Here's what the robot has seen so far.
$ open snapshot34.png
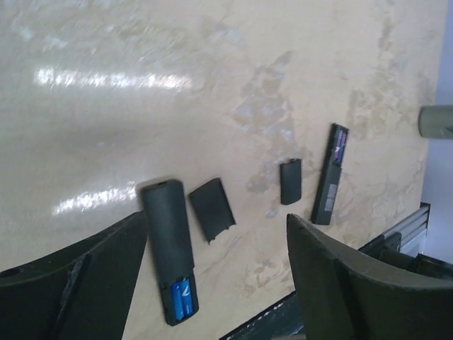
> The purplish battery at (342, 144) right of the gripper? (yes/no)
yes
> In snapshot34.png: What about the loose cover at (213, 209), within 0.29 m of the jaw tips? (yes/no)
yes
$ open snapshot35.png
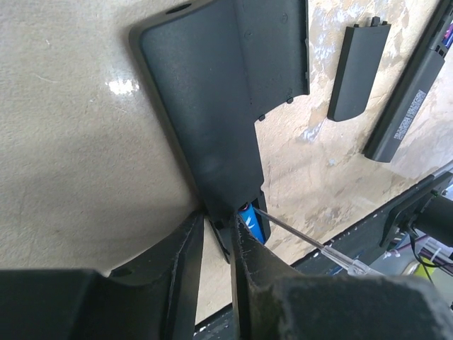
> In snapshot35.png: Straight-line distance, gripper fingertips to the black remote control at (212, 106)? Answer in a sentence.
Distance is 0.064 m.
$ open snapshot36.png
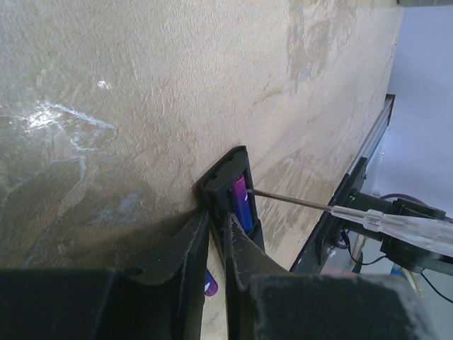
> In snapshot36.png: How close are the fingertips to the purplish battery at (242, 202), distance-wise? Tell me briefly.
About 0.020 m from the purplish battery at (242, 202).
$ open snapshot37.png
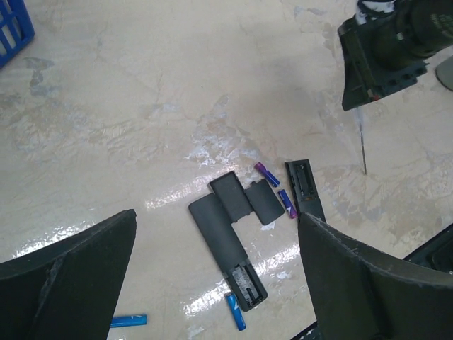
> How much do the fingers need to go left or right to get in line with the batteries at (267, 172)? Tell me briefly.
Roughly 0.060 m to the right.
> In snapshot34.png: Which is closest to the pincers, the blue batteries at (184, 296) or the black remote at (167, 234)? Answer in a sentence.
Closer one's the black remote.
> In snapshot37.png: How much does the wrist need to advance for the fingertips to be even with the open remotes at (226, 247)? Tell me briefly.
0.077 m.
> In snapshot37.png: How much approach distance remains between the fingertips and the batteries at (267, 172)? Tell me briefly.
Something like 0.176 m.
